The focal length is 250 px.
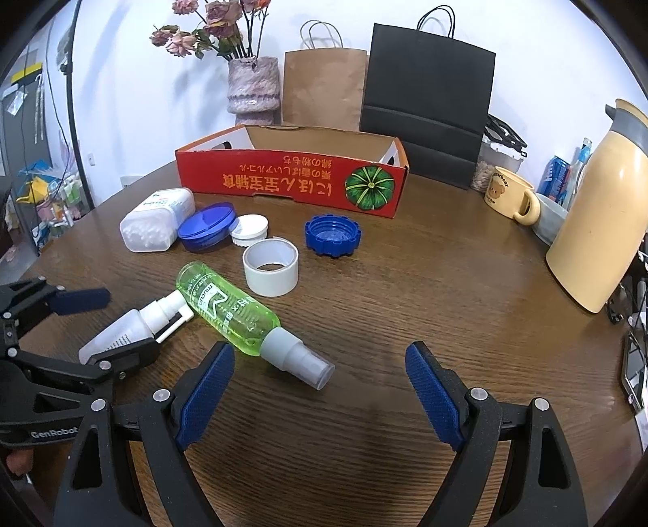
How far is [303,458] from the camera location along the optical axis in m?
0.11

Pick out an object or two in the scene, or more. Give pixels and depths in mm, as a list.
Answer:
- red cardboard box (292,178): 288 mm
- green spray bottle (227,308): 141 mm

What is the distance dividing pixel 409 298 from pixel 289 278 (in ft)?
0.33

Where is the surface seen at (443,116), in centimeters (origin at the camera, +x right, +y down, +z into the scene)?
(23.8, -30.7, 36.6)

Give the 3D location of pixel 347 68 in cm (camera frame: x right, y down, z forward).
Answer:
(5.8, -44.5, 39.7)

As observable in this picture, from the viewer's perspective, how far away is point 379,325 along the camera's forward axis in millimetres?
177

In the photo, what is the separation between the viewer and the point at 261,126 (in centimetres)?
44.7

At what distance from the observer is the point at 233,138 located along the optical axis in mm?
415

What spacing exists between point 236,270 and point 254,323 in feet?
0.29

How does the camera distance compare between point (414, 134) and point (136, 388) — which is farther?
point (414, 134)

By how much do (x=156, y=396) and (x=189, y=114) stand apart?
88.0 centimetres

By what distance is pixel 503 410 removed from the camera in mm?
60

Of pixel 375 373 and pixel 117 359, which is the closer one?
pixel 117 359

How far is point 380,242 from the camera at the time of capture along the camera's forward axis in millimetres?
257

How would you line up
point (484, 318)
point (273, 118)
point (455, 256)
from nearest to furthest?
point (484, 318) < point (455, 256) < point (273, 118)

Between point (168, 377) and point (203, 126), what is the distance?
795 mm

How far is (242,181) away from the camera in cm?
30.4

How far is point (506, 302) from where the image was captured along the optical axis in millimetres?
200
